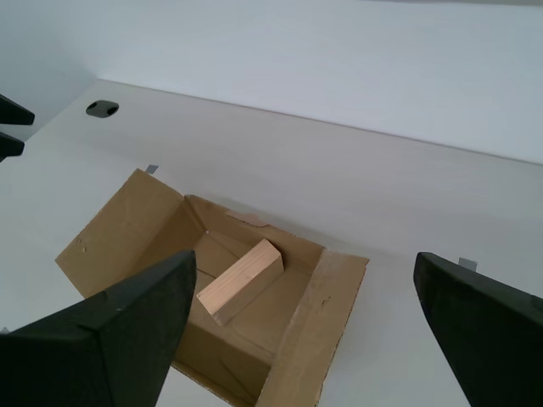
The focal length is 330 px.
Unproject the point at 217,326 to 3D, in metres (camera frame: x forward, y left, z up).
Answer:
(0.480, 0.082, -0.174)

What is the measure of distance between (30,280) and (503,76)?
83.6 centimetres

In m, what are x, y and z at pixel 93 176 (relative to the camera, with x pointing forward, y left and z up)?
(0.711, 0.391, 0.066)

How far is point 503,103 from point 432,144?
142mm

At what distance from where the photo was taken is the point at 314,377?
0.29m

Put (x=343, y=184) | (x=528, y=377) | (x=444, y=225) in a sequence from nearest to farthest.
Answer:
(x=528, y=377) → (x=444, y=225) → (x=343, y=184)

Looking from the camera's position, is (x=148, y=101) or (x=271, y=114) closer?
(x=271, y=114)

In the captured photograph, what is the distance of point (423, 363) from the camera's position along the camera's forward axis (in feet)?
1.39

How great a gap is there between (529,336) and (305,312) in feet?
1.02

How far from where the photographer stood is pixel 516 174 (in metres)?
0.56

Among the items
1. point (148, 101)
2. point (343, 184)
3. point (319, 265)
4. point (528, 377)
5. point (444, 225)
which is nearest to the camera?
point (528, 377)

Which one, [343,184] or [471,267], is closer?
[471,267]

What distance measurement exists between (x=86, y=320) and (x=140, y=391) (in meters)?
0.02

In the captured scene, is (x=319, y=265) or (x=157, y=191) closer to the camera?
(x=319, y=265)

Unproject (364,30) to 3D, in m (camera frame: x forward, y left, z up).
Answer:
(0.498, -0.139, 0.272)

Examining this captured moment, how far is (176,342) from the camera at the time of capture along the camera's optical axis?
0.09 m

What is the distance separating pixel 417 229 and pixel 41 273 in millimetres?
658

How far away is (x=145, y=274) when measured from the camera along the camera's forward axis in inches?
3.36

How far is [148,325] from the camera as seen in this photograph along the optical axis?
0.246 feet

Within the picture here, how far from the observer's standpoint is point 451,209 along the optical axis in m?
0.54

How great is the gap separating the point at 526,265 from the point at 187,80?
2.481 feet

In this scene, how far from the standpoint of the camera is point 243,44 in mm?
619

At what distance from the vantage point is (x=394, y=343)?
0.44m
